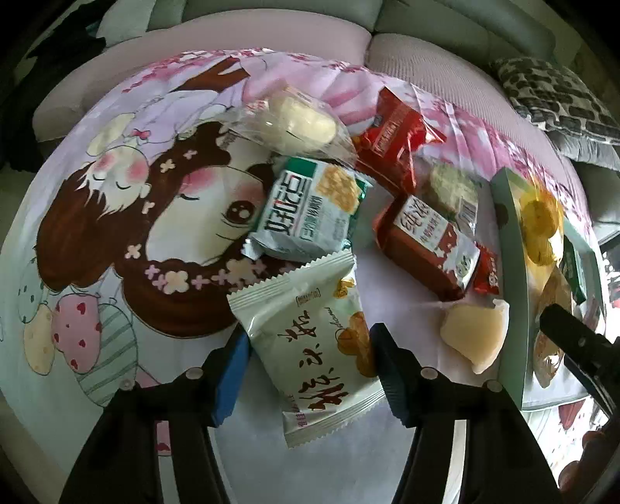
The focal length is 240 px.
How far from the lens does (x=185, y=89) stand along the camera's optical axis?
0.183m

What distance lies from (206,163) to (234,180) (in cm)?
3.2

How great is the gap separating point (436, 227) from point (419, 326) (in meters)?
0.064

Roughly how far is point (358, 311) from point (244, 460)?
0.107 m

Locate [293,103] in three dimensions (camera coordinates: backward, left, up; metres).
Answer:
(-0.126, 0.010, 0.104)

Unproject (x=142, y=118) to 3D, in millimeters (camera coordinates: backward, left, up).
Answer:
(-162, 170, 151)

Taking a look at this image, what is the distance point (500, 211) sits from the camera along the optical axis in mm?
169

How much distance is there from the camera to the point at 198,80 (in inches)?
7.58

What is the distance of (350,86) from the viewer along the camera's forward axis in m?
0.213

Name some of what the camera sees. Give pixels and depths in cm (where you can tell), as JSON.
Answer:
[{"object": "red-and-white packet", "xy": [426, 248], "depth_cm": 13.0}, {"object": "red foil packet", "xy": [391, 140], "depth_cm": 14.2}, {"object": "clear-wrapped pale bun", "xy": [298, 120]}, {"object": "silver-green cracker packet", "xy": [310, 213], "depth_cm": 12.6}]

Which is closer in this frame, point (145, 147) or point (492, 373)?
point (492, 373)

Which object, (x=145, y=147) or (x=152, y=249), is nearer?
(x=152, y=249)

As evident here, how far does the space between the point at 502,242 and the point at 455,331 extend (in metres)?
0.116

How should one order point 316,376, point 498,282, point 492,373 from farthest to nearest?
point 498,282
point 492,373
point 316,376

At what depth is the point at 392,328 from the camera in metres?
0.133

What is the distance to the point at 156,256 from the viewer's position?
13.2 centimetres

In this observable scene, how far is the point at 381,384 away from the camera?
3.63 inches

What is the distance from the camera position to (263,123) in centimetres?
11.8
